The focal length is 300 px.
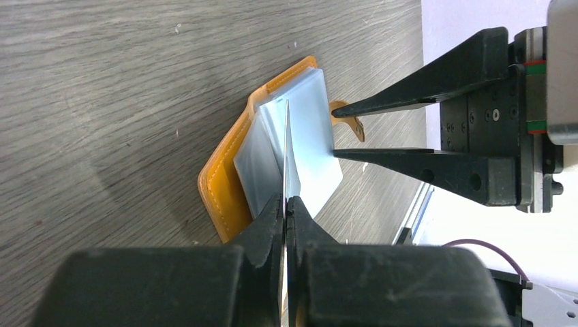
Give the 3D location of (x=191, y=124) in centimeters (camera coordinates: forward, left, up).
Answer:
(14.3, 4.7, 2.0)

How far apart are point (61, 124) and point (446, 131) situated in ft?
0.677

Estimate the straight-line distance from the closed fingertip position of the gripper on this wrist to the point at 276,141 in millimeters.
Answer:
33

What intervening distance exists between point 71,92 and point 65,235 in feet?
0.167

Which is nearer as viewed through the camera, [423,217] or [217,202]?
[217,202]

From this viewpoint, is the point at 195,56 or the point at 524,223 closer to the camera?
the point at 195,56

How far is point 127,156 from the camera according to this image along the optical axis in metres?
0.119

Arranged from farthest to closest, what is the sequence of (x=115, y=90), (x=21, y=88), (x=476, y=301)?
1. (x=115, y=90)
2. (x=21, y=88)
3. (x=476, y=301)

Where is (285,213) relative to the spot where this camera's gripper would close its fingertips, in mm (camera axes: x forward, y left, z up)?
(-37, -1, -1)

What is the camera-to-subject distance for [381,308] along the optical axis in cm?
2.9

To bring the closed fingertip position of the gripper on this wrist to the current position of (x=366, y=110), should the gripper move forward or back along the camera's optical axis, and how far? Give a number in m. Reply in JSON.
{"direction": "forward", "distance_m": 0.047}

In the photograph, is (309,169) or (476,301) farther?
(309,169)

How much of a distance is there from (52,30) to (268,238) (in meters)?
0.099

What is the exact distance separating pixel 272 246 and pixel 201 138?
0.285ft

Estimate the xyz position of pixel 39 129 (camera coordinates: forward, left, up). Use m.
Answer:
(0.096, 0.082, 0.012)

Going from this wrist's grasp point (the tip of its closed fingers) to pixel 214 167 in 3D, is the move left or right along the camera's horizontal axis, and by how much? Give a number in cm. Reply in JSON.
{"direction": "left", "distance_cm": 3.3}

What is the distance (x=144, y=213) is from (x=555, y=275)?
2.510 ft

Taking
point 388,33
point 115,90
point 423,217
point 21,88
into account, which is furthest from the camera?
point 423,217

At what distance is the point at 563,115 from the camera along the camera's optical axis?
0.106 metres

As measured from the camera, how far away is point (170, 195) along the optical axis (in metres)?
0.136

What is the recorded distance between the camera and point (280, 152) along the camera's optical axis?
0.161 metres

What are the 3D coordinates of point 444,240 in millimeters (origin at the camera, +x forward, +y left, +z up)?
(684, -364, -176)

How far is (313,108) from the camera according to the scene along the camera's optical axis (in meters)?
0.195

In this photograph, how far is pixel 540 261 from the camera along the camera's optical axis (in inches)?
22.85

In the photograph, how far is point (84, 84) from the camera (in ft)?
0.346

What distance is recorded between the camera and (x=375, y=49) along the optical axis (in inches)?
12.74

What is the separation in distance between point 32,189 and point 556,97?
0.186m
